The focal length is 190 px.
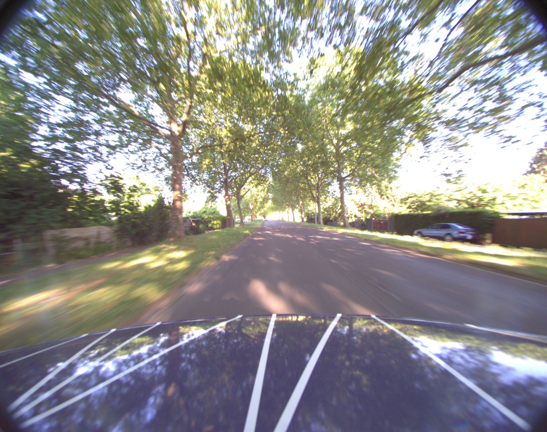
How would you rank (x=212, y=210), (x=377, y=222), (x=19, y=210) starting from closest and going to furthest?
(x=19, y=210) < (x=377, y=222) < (x=212, y=210)

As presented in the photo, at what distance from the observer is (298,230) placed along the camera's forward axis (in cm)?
2191

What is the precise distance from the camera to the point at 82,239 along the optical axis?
11278 millimetres

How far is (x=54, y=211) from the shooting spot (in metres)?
12.0

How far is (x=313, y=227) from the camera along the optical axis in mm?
26490

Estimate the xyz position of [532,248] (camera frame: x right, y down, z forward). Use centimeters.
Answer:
(1437, 169, 1071)

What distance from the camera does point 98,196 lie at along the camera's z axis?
14.2 meters

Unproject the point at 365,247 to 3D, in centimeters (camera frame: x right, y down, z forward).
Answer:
(467, 148, 985)

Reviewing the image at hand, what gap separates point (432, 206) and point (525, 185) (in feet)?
96.6

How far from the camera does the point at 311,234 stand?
1748 cm

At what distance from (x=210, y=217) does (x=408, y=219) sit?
29.6 m

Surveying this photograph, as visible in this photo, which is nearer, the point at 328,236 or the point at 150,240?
the point at 328,236

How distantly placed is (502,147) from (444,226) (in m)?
6.99

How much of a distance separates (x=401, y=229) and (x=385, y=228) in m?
3.53

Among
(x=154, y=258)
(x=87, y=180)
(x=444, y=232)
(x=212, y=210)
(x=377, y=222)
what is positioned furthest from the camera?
(x=212, y=210)

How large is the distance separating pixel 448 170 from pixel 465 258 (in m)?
6.20

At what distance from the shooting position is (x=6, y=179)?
34.3 feet

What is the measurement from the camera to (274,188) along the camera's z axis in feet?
136

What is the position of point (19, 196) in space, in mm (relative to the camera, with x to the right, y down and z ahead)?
(-16270, -1413, 12276)

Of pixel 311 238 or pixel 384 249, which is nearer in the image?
pixel 384 249

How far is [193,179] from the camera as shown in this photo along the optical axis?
2714 cm

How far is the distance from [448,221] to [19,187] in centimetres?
3082

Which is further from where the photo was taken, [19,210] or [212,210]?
[212,210]
